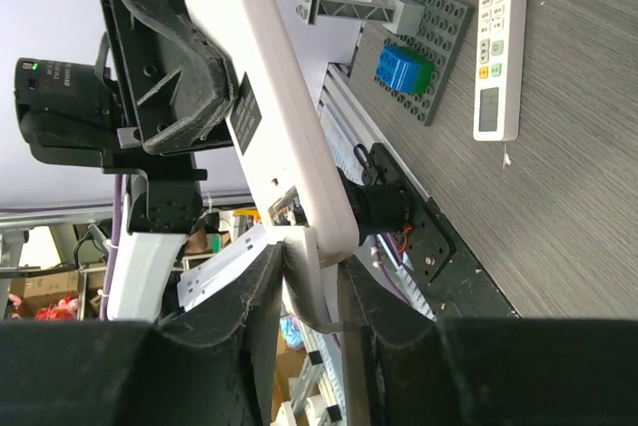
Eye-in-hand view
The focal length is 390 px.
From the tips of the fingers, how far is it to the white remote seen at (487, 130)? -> around 26.6 centimeters
